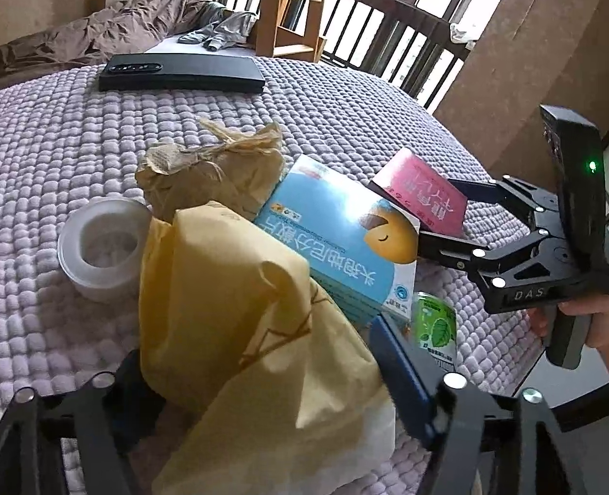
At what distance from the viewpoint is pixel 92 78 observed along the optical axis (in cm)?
16.6

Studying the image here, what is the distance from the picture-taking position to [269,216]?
10.6cm

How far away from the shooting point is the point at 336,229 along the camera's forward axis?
115 millimetres

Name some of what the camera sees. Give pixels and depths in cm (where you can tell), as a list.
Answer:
- quilted lilac bed cover (3,203)
- crumpled bag (241,354): 6.6 cm

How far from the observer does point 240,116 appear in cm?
18.2

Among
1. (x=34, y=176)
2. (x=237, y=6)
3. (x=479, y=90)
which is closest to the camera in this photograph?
(x=34, y=176)

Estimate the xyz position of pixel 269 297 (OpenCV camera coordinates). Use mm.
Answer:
(-7, 11, 63)

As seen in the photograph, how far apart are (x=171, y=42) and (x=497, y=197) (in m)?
1.67

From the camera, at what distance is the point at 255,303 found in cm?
6.4

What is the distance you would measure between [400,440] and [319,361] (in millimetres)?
60

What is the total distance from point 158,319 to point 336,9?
2267 mm

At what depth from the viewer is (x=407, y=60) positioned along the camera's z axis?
4.815 ft

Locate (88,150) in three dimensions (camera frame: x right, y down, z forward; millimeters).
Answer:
(-114, -53, 124)

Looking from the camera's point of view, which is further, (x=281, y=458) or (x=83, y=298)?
(x=83, y=298)

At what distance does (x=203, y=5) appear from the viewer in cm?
126.0

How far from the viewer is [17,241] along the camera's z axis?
84 millimetres

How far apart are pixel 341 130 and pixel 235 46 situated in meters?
1.50

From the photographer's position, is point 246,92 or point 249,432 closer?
point 249,432
